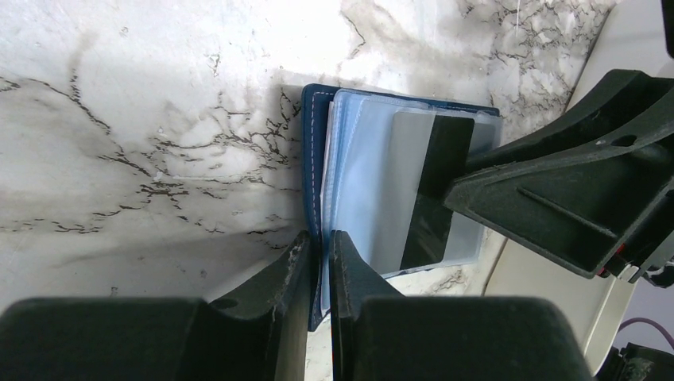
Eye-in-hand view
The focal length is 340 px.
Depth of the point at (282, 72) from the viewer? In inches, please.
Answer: Around 5.2 in.
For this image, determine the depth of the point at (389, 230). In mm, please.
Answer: Around 176 mm.
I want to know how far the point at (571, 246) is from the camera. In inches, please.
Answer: Around 6.6 in.
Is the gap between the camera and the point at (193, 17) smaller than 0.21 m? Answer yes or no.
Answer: Yes.
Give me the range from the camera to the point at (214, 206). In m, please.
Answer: Around 0.129 m.
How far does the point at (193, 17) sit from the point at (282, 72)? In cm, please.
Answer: Around 3.5 cm.
